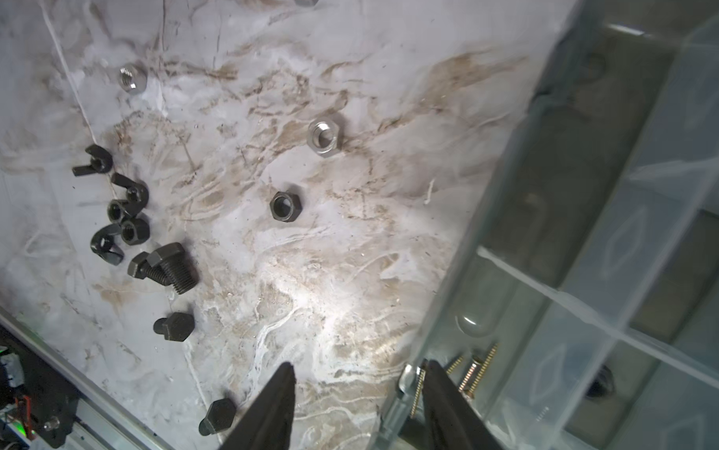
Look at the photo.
The camera depth at pixel (x=64, y=425) is 29.4 cm.
Pixel (x=426, y=75) and pixel (x=445, y=103) are 2.3 cm apart.
Straight-line distance, pixel (x=409, y=96) to pixel (x=350, y=130): 4.6 cm.
Pixel (x=426, y=75) has a depth from the camera of 18.1 cm.
